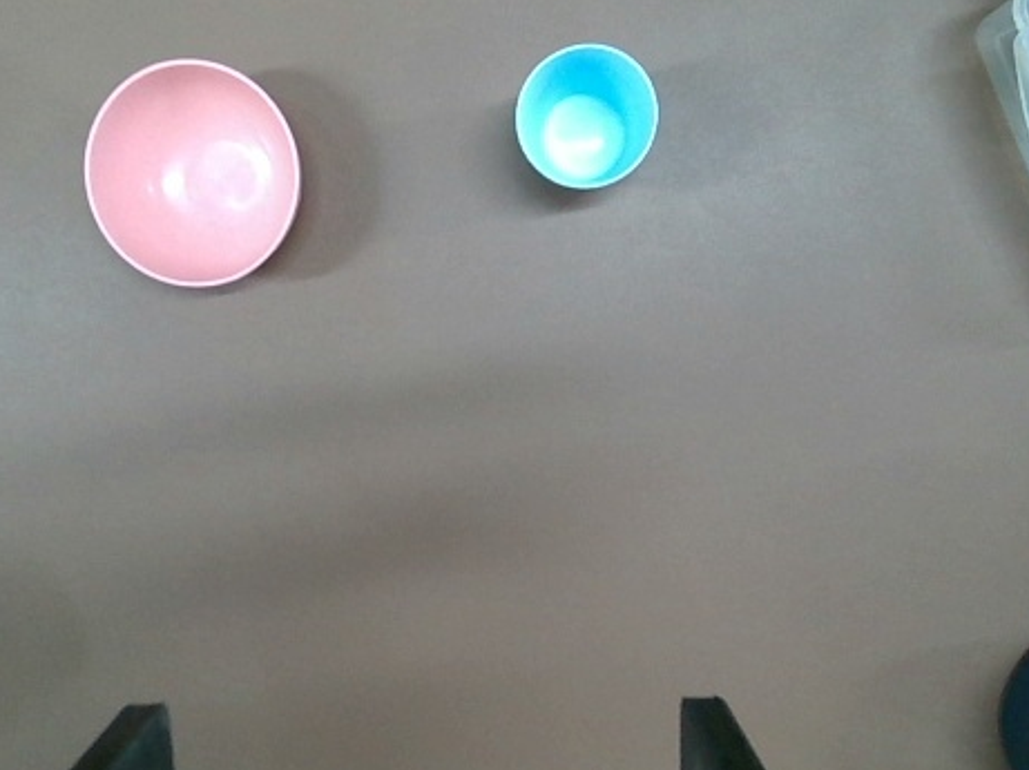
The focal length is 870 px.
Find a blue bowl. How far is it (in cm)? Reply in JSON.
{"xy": [588, 112], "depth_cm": 53.7}
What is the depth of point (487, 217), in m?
0.560
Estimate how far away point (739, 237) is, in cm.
54.7
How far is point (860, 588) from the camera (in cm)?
57.5
